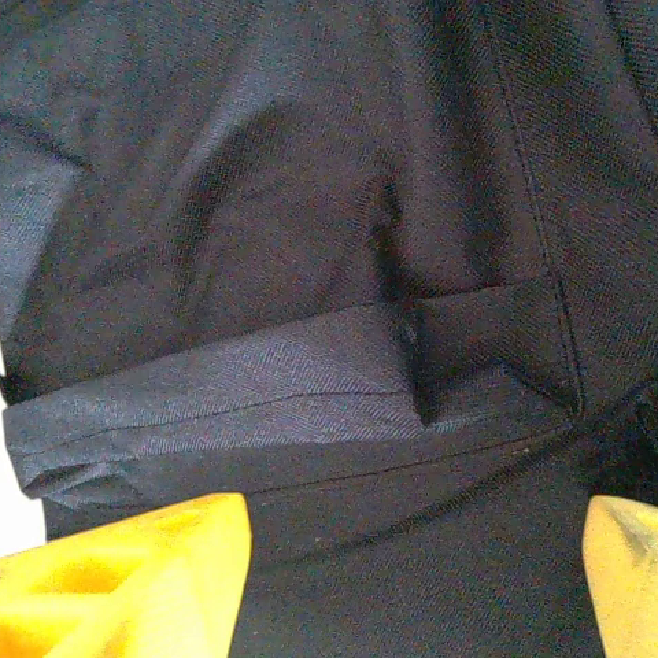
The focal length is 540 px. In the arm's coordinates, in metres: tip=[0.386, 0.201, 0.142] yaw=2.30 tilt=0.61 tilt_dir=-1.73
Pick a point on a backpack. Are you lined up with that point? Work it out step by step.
Backpack: at (385, 206)
Where the gripper would land, going straight down: (513, 444)
Error right in the image ≈ -0.042 m
Error up in the image ≈ 0.073 m
Image right, in the arm's axes = (cos(yaw), sin(yaw)) = (cos(2.30), sin(2.30)) = (-0.666, 0.746)
Image up, in the arm's axes = (-sin(yaw), cos(yaw)) = (-0.746, -0.666)
Move = error right × image right + error up × image up = -0.042 × (-0.666, 0.746) + 0.073 × (-0.746, -0.666) = (-0.026, -0.080) m
Target = tip + move = (0.386, 0.201) + (-0.026, -0.080) = (0.360, 0.121) m
Length of the move = √((-0.026)² + (-0.080)²) = 0.084 m
Lined up (within 0.02 m)? 0.084 ≥ 0.02, so no
